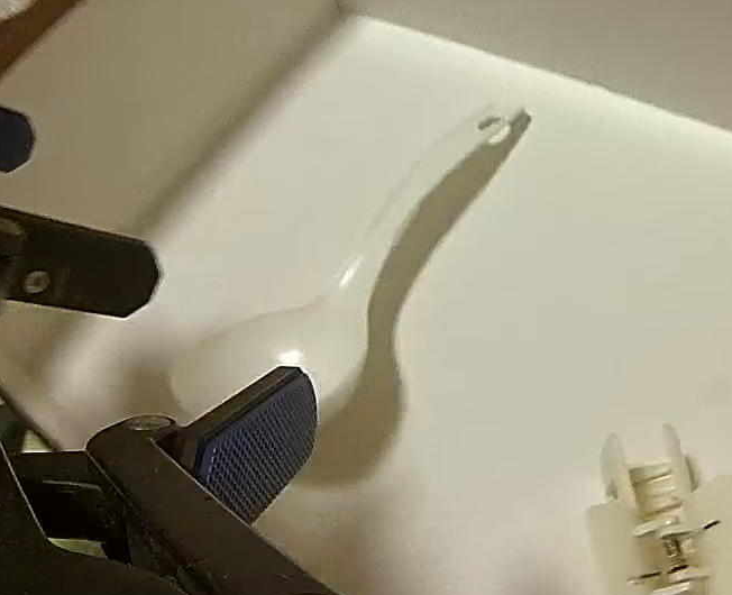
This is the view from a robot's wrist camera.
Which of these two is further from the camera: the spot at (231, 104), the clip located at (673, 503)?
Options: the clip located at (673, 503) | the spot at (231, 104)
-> the spot at (231, 104)
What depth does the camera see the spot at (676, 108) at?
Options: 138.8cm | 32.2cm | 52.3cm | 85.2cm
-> 32.2cm
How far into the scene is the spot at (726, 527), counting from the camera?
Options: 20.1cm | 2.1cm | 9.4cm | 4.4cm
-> 20.1cm
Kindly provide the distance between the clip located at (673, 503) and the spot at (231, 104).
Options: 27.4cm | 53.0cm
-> 27.4cm
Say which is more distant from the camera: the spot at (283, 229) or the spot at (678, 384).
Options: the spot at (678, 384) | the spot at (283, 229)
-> the spot at (283, 229)
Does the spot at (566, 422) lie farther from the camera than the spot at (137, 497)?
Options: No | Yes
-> Yes
